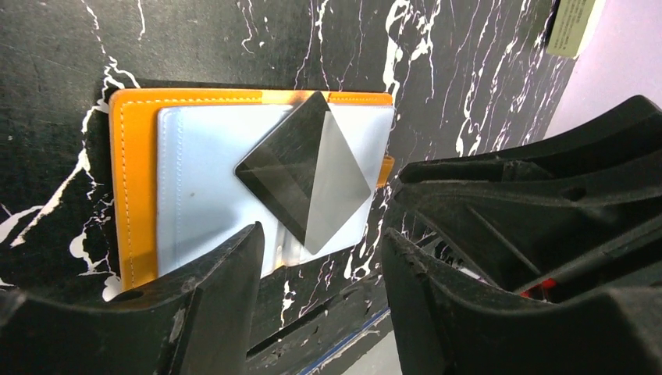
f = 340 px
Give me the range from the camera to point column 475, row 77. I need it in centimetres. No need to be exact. 30 cm
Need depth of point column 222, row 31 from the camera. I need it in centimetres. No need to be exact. 12 cm
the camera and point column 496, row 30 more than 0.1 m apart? yes
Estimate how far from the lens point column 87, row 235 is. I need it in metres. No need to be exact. 0.12 m
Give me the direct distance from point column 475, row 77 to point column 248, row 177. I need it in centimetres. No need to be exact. 24 cm
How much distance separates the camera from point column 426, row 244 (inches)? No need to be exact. 15 in
